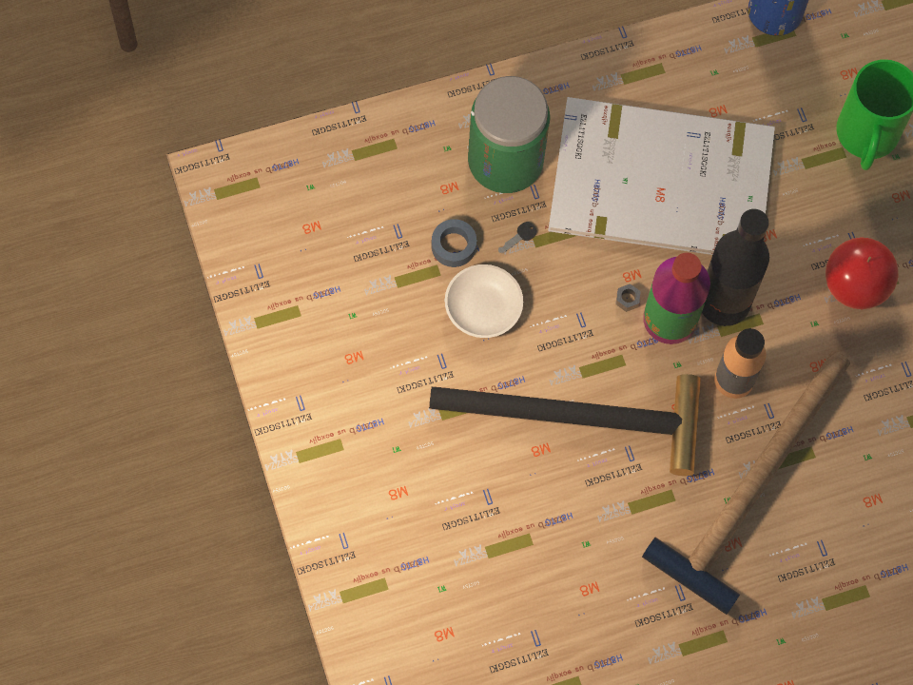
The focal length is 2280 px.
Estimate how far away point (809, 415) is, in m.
2.52
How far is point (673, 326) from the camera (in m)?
2.52
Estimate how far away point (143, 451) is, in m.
3.48
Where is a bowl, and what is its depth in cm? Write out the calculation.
Position in the image: (483, 301)
Edges: (445, 301), (522, 301)
Span in the image = 522 - 445 = 77 px
Real span ≈ 8.7 cm
Depth = focal length * real span / span in the image = 2280 * 8.7 / 77 = 257.6 cm
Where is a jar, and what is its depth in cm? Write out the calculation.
Position in the image: (508, 134)
Edges: (470, 131), (547, 137)
Span in the image = sqrt((547 - 470)^2 + (137 - 131)^2) = 77 px
Real span ≈ 8.5 cm
Depth = focal length * real span / span in the image = 2280 * 8.5 / 77 = 251.7 cm
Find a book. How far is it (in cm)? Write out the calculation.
Position in the image: (657, 175)
Edges: (557, 164), (766, 194)
Span in the image = sqrt((766 - 557)^2 + (194 - 164)^2) = 211 px
Real span ≈ 24.3 cm
Depth = focal length * real span / span in the image = 2280 * 24.3 / 211 = 262.6 cm
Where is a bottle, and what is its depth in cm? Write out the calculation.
Position in the image: (741, 363)
Edges: (723, 355), (759, 370)
Span in the image = sqrt((759 - 723)^2 + (370 - 355)^2) = 39 px
Real span ≈ 4.2 cm
Depth = focal length * real span / span in the image = 2280 * 4.2 / 39 = 245.5 cm
